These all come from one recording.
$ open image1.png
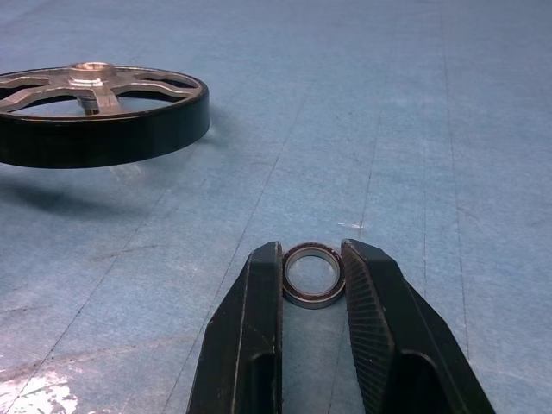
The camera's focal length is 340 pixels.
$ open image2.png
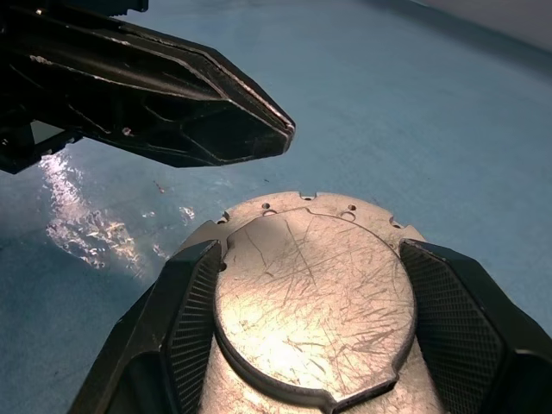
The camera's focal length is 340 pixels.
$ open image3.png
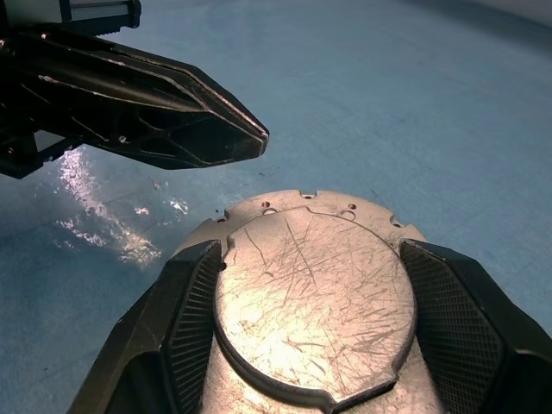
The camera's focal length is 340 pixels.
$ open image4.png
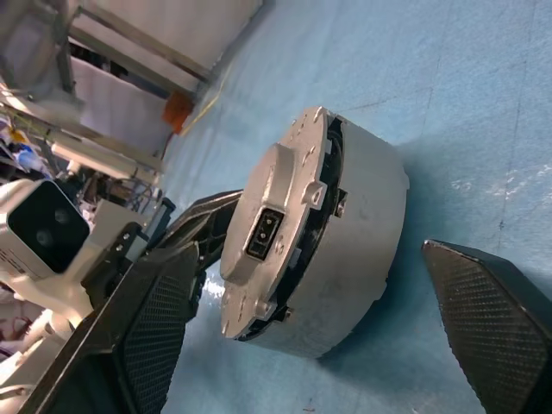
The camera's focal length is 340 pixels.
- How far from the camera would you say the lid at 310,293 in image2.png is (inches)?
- Approximately 3.5 inches.
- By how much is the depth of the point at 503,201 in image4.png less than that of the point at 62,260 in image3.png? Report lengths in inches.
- 2.1 inches.
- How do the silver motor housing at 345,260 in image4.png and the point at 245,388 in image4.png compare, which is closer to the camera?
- The silver motor housing at 345,260 in image4.png.
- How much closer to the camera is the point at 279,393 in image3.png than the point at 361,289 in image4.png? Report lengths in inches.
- 1.4 inches.
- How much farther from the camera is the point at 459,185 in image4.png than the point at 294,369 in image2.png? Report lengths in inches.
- 2.0 inches.
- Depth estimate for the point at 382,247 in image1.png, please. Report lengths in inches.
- Approximately 4.6 inches.
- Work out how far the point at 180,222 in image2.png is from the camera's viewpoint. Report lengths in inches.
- Approximately 7.0 inches.
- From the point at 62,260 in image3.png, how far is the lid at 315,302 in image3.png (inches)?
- Approximately 5.4 inches.
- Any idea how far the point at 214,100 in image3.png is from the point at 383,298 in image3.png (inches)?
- Approximately 2.7 inches.
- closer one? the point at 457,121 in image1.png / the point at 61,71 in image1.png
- The point at 61,71 in image1.png.
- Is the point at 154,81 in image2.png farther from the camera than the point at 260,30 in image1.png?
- No.
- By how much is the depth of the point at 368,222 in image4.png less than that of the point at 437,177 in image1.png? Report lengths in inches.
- 1.3 inches.
